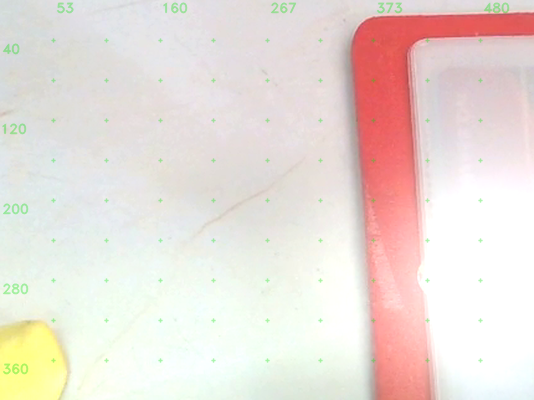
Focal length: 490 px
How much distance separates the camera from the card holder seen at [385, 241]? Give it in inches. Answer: 4.0
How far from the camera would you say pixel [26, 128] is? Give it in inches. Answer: 3.8
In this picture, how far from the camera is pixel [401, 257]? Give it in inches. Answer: 4.0
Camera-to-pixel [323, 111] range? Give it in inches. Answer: 4.0
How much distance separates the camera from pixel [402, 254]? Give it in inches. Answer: 4.0
